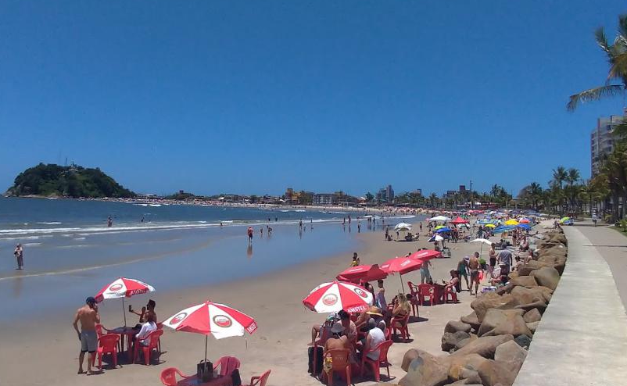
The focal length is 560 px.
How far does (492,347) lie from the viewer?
7424mm

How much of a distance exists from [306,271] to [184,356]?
15.8 metres

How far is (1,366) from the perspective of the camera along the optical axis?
35.4ft

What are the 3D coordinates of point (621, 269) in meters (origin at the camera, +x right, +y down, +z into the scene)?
(9.12, 2.22, 17.09)

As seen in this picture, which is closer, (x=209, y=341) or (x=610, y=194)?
(x=209, y=341)

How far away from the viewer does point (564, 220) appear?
56063 mm

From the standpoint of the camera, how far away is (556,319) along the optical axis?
9.15 m

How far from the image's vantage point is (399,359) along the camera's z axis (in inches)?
424

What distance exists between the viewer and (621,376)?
6.31 metres

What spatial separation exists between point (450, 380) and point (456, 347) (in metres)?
3.66

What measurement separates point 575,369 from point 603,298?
5463 millimetres

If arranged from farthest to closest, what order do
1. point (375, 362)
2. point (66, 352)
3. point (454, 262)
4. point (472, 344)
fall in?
point (454, 262)
point (66, 352)
point (375, 362)
point (472, 344)

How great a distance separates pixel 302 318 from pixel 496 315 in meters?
7.23

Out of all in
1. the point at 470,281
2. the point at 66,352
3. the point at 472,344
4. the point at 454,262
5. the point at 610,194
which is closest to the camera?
the point at 472,344

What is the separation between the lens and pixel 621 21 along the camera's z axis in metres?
25.4

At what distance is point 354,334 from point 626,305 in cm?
542

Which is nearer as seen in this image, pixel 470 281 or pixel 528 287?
pixel 528 287

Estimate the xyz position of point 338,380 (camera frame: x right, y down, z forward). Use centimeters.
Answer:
(40, 308, 944)

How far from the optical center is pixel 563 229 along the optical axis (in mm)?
43594

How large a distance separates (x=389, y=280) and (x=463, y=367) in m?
16.6

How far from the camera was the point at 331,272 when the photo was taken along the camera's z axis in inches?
1041

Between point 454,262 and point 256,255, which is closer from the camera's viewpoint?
point 454,262

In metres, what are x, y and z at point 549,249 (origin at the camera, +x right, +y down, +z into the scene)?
(9.30, 2.19, 22.65)
